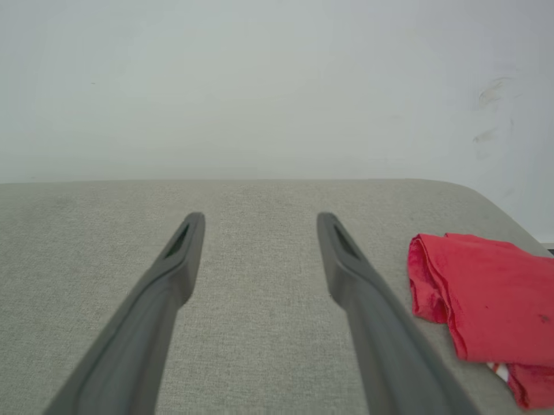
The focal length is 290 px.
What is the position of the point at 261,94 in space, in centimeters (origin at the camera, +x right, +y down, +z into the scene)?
(-3.3, -23.8, 59.4)

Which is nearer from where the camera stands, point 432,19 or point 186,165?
point 432,19

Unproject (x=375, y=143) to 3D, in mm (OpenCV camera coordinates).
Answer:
(220, -143, 647)

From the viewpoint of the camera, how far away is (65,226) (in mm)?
379

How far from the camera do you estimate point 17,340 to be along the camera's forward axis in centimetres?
23.6

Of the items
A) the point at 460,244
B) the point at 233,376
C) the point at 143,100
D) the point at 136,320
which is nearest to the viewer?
the point at 136,320

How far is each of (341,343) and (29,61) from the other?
802 millimetres

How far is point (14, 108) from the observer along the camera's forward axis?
2.015 ft

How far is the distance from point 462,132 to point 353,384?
609mm

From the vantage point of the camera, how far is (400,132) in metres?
0.632

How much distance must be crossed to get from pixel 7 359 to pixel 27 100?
0.646 m

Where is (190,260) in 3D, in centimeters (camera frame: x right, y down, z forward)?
(-2.7, 1.6, 8.6)

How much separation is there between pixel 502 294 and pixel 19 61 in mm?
913

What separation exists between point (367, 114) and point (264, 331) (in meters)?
0.517

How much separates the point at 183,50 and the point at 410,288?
1.874 feet

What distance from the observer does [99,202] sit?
1.444 ft

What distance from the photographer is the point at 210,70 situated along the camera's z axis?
1.870 ft

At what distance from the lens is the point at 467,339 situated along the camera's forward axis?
228 millimetres

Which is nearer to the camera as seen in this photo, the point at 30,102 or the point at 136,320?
the point at 136,320

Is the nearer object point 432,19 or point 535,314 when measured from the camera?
point 535,314

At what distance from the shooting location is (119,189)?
48.5cm

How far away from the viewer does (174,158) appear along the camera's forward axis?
67.4 centimetres

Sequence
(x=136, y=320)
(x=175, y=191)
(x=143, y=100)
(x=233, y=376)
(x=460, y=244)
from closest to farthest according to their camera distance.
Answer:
(x=136, y=320), (x=233, y=376), (x=460, y=244), (x=175, y=191), (x=143, y=100)
